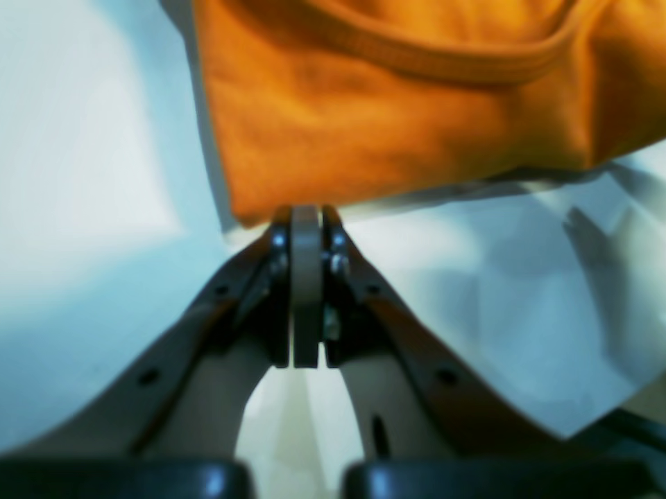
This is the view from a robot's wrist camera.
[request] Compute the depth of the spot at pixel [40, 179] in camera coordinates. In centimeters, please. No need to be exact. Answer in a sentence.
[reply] In camera coordinates, the spot at pixel [40, 179] has a depth of 12 cm.
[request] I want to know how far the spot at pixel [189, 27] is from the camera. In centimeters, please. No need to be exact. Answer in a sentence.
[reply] Seen from the camera, the spot at pixel [189, 27] lies at a depth of 13 cm.
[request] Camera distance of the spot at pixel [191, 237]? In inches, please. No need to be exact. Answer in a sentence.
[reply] The distance from the camera to the spot at pixel [191, 237] is 5 in.
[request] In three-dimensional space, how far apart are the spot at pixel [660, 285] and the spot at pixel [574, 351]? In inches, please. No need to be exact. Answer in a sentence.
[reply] The vector from the spot at pixel [660, 285] to the spot at pixel [574, 351] has a length of 2 in.
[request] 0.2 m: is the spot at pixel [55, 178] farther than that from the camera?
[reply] No.
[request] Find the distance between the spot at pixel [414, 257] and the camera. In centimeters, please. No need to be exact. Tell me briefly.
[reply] The spot at pixel [414, 257] sits 16 cm from the camera.
